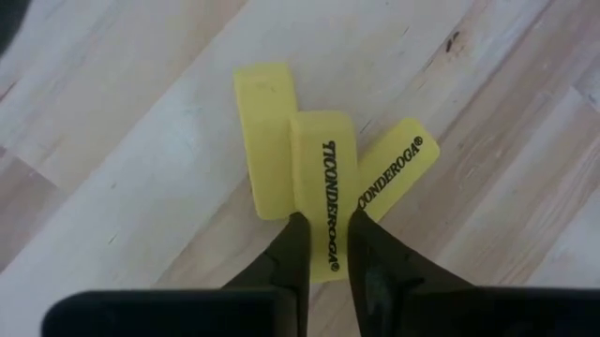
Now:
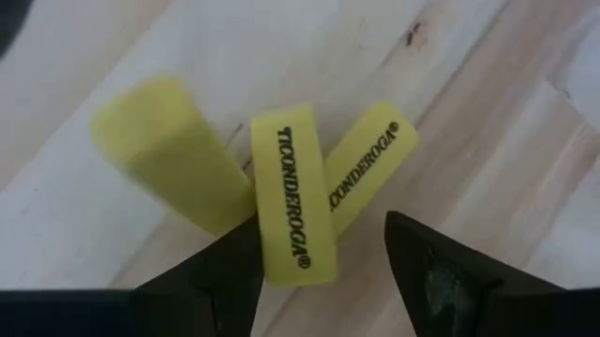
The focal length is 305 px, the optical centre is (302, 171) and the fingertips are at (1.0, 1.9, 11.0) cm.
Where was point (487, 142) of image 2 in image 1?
[515, 143]
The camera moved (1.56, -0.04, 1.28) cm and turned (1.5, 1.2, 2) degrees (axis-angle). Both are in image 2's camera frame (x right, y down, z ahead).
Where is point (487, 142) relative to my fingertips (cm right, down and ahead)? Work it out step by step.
Match in image 1: (515, 143)
Lens distortion: small
Without the rotation = (515, 143) rotated by (-1.5, -1.2, -2) degrees = (504, 144)
Parallax in x = 504 - 487 = 17 px
Pixels from centre = 504 - 302 = 202 px
Depth = (focal length · move right - pixels from centre · move ahead) / parallax = (305 · 1.56 - 202 · 1.28) / 17 = (475.8 - 258.56) / 17 = 217.24 / 17 = 12.8 cm
Right of the camera = (x - centre x) · depth / focal length = (487 - 302) · 12.8 / 305 = 7.8 cm
Down from the camera = (y - centre y) · depth / focal length = (142 - 171) · 12.8 / 305 = -1.2 cm
Offset = (right, down, depth) - fingertips = (7.8, -1.2, 12.8) - (1.0, 1.9, 11.0) = (6.8, -3.1, 1.8) cm
Would the fingertips close on that exact spot? no
